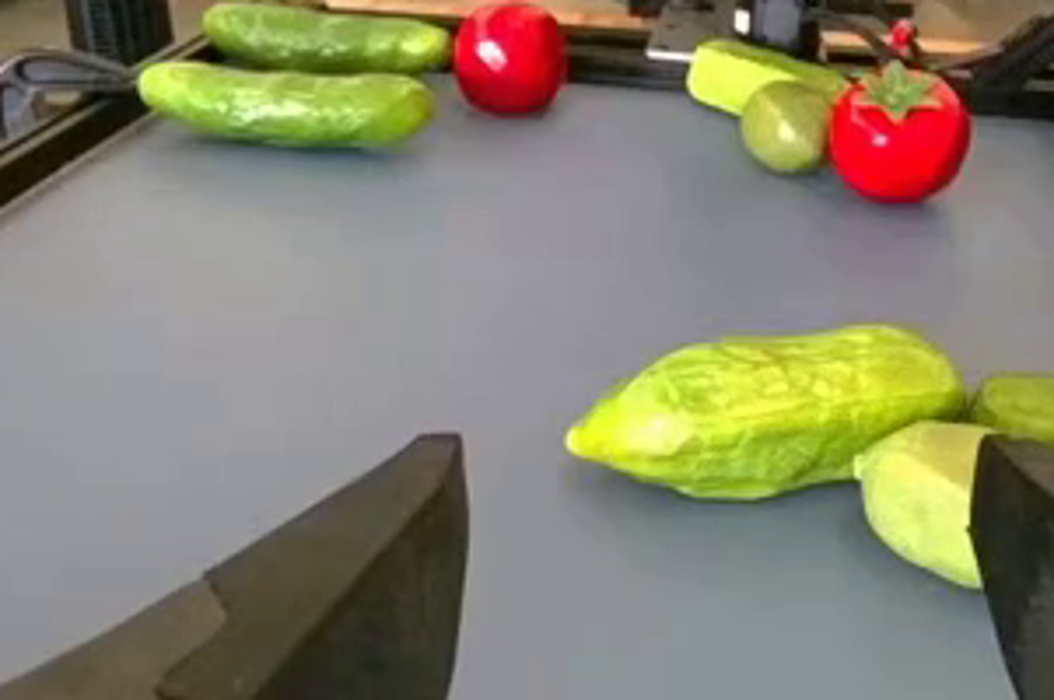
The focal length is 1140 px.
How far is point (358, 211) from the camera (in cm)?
55.5
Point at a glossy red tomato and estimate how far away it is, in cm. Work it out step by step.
Location: (898, 117)
Edges: (835, 166), (960, 104)
Apparent span = sqrt((960 - 835)**2 + (166 - 104)**2) = 140 px
Physical span ~ 6.7 cm
Depth = focal length * physical span / apparent span = 1140 * 6.7 / 140 = 54.6 cm
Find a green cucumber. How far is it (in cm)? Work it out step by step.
Location: (274, 110)
Edges: (144, 99), (430, 116)
Apparent span = sqrt((430 - 144)**2 + (116 - 99)**2) = 287 px
Physical span ~ 16.0 cm
Depth = focal length * physical span / apparent span = 1140 * 16.0 / 287 = 63.6 cm
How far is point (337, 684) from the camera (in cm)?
7.2
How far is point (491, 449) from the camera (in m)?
0.391
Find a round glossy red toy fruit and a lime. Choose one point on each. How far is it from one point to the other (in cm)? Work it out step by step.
Round glossy red toy fruit: pixel (509, 61), depth ~ 65.7 cm
Lime: pixel (789, 113), depth ~ 59.6 cm
Gap in the image plane ~ 15.8 cm
Depth gap = 65.7 - 59.6 = 6.1 cm
Distance = sqrt(gap in the image plane**2 + depth gap**2) = sqrt(15.8**2 + 6.1**2) = 16.9 cm
